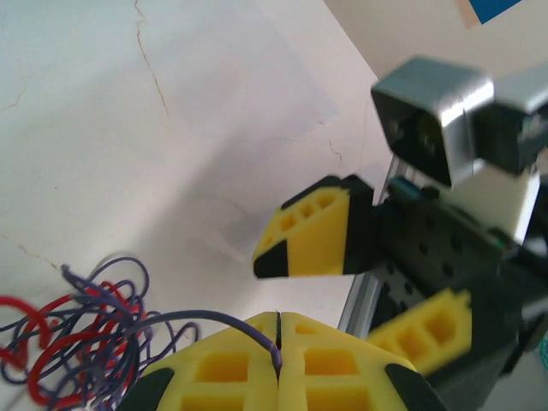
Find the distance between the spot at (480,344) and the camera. It's 4.3 inches away.
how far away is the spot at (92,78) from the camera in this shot 8.1 inches, roughly.
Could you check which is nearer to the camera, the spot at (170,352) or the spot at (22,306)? Going with the spot at (22,306).
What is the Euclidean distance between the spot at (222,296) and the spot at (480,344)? The distance is about 6.1 inches.
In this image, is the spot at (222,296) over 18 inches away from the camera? no
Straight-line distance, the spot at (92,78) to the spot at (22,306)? I get 5.4 inches.
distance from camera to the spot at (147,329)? It's about 7.3 inches away.
